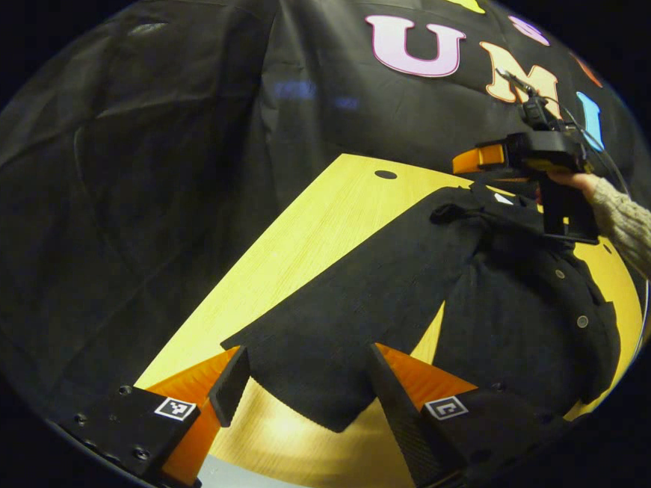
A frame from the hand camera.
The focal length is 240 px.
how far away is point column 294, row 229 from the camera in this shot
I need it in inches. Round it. around 13 inches
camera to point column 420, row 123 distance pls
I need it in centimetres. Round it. around 59 centimetres
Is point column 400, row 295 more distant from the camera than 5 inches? yes
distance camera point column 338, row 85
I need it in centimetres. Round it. around 59 centimetres
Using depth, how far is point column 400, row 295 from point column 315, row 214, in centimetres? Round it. around 20 centimetres
